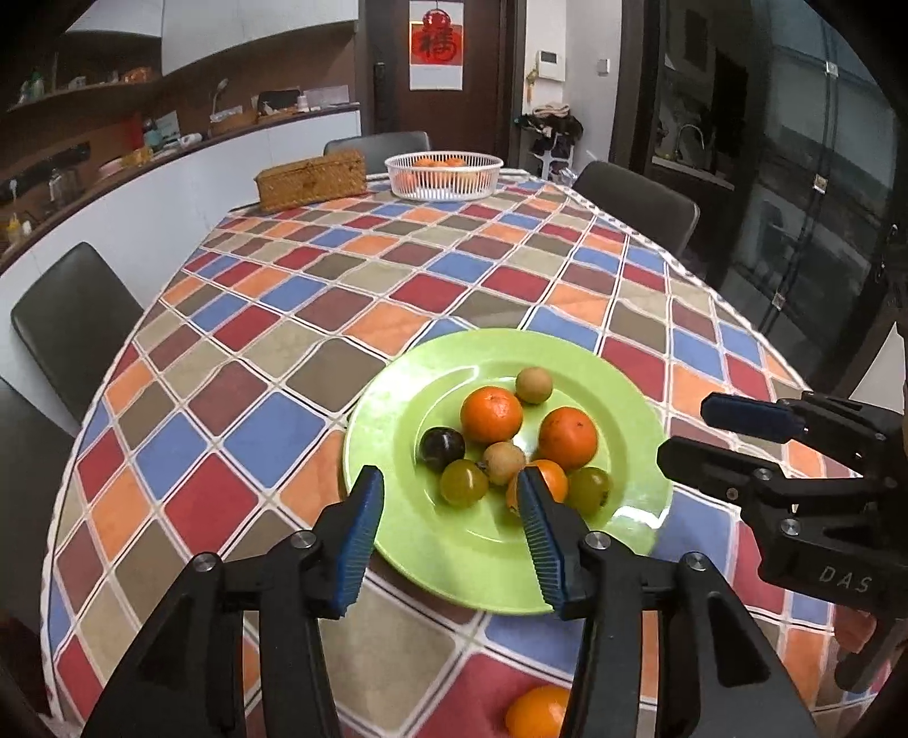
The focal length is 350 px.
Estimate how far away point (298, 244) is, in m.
0.49
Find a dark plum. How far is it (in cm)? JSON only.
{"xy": [441, 449], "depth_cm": 20.4}
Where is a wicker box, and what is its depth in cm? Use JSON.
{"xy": [311, 180], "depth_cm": 62.7}
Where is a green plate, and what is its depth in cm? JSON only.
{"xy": [409, 545], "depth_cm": 16.9}
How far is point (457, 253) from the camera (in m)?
0.45
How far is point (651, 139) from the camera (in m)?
1.26
